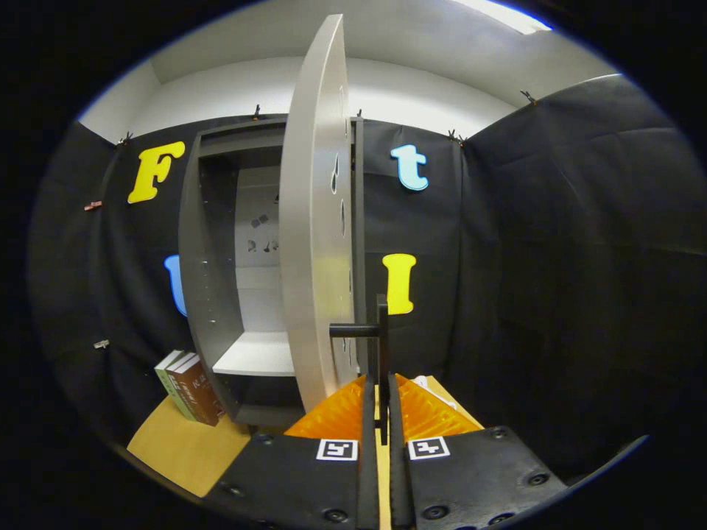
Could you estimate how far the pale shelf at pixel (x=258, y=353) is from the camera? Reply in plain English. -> 57.6 centimeters.
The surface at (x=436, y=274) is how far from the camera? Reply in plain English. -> 127.2 centimeters, roughly.
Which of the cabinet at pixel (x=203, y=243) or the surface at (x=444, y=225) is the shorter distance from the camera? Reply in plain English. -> It looks like the cabinet at pixel (x=203, y=243) is nearer.
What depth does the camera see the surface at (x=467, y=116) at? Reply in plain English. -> Its depth is about 132.7 centimeters.
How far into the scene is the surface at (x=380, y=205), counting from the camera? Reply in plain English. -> About 119.3 centimeters from the camera.
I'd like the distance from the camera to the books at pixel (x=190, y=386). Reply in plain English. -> Close to 49.2 centimeters.
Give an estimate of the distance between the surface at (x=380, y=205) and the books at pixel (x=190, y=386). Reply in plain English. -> Straight line: 119.3 centimeters.
